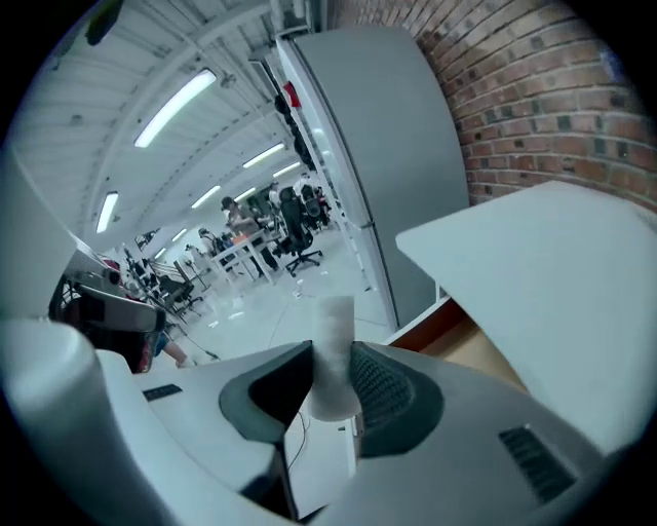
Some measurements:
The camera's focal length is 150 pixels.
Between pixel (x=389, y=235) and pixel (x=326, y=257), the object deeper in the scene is pixel (x=326, y=257).
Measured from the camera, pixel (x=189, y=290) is 10.2 feet away.
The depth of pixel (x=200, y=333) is 6.2 feet.
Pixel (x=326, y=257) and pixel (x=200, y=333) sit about 7.9 feet from each other.
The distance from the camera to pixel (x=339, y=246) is 8.9 feet.
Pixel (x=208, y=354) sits 4.6 feet from the camera.
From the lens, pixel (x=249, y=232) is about 8.0 feet away.
